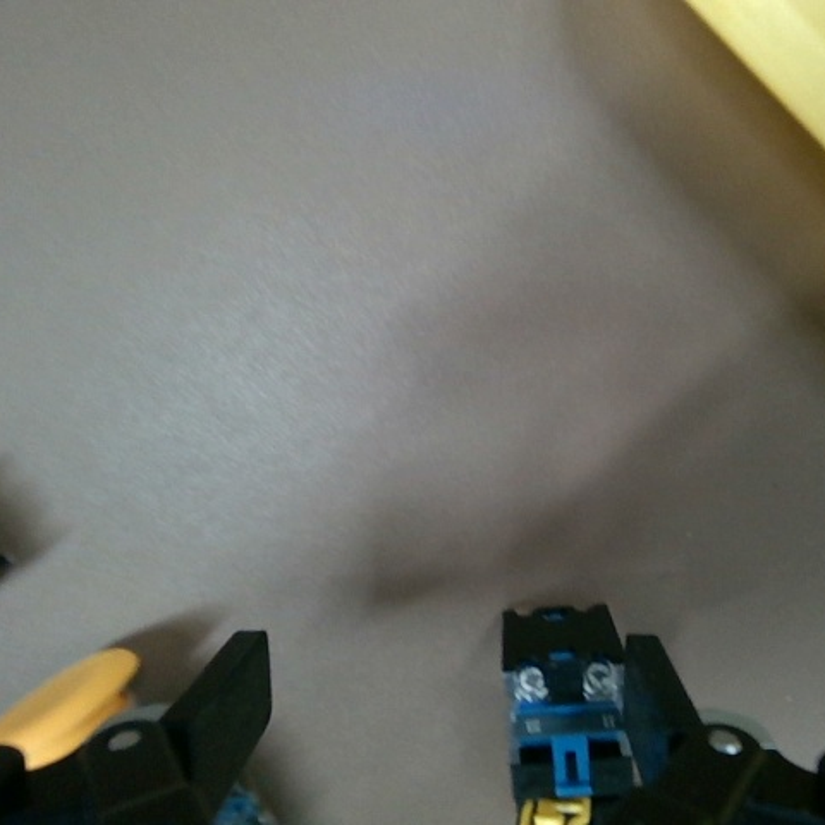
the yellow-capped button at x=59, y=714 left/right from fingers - 10 centimetres to the left
